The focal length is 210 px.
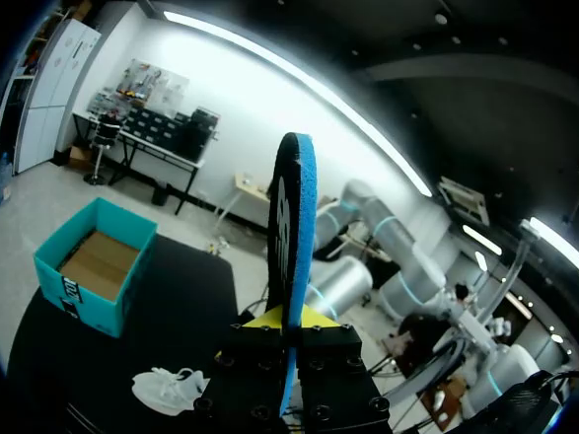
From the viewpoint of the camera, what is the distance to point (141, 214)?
80.61 inches

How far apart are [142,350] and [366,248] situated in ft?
12.454

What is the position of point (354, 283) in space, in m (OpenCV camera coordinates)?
(0.129, 0.131, 0.385)

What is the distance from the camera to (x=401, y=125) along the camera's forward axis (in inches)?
120.41

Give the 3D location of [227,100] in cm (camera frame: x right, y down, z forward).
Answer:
(-89.6, -168.9, 257.2)

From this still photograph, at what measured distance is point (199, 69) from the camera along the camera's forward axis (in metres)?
2.257

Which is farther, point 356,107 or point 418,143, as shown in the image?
point 418,143

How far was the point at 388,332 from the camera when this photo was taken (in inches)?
106.52

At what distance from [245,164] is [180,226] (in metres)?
1.328

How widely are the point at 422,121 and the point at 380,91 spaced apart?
954mm

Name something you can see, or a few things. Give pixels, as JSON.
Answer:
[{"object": "blue insole", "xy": [295, 222]}]

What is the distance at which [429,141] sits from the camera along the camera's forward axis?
10.660 ft

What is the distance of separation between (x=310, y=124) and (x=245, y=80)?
1234 millimetres

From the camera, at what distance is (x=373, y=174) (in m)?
3.725

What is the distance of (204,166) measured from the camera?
9.423ft

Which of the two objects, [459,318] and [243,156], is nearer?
[459,318]

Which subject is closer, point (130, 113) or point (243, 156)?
point (130, 113)

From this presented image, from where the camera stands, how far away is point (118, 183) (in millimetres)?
2203
